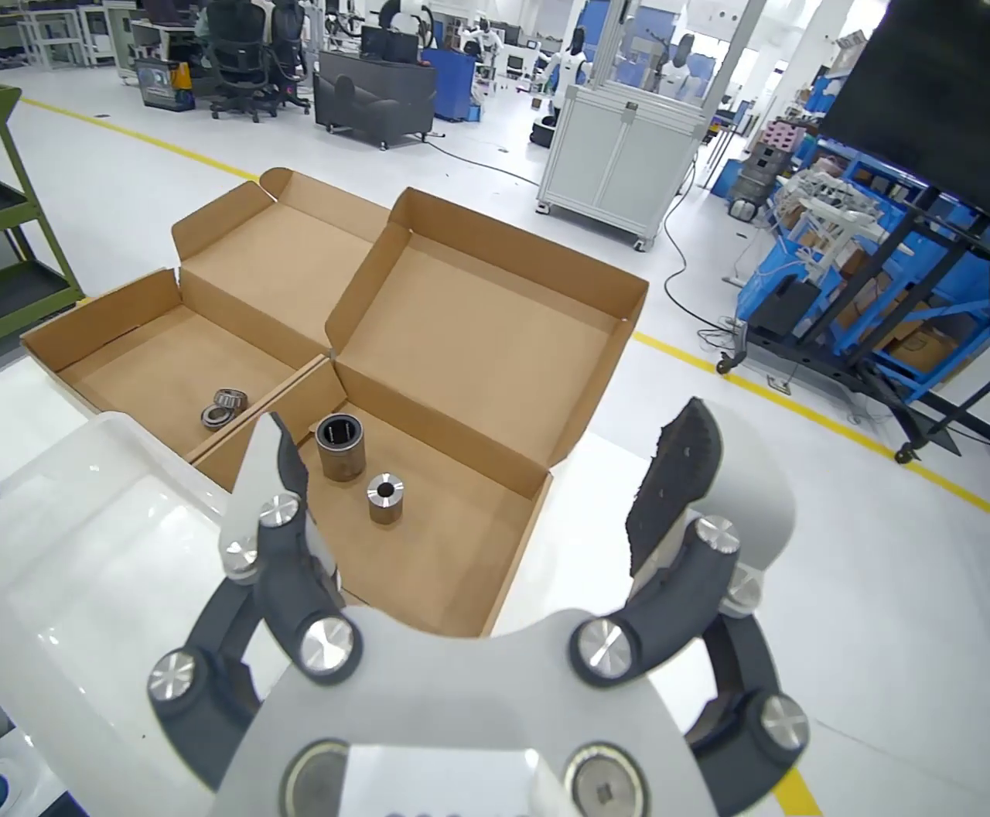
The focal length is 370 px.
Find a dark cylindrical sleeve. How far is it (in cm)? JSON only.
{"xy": [341, 447], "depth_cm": 38.8}
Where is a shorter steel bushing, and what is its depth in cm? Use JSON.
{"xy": [386, 496], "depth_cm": 40.2}
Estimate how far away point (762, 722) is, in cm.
5.6
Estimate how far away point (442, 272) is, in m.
0.475
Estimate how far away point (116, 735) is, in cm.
25.6
